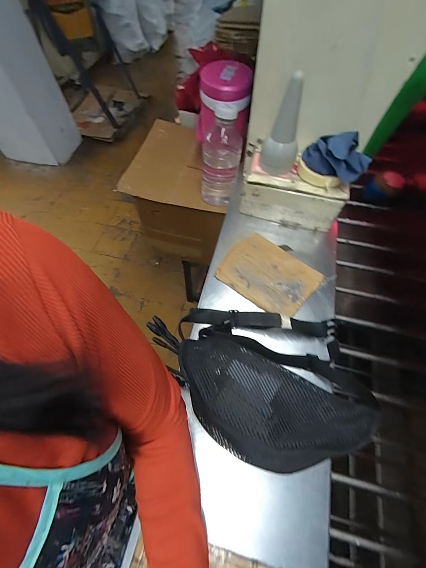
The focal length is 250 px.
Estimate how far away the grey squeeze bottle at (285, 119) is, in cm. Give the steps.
Edge pixels: (295, 71), (274, 176)
True span ≈ 18.3 cm
Span in pixels = √((295 − 274)² + (176 − 71)²) = 107 px
Distance from the camera = focal length × true span ÷ span in pixels = 250 × 18.3 ÷ 107 = 42.8 cm
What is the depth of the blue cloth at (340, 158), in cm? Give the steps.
Edge pixels: (301, 158), (370, 158)
True span ≈ 11.9 cm
Span in pixels = 370 − 301 = 69 px
Distance from the camera = focal length × true span ÷ span in pixels = 250 × 11.9 ÷ 69 = 43.1 cm
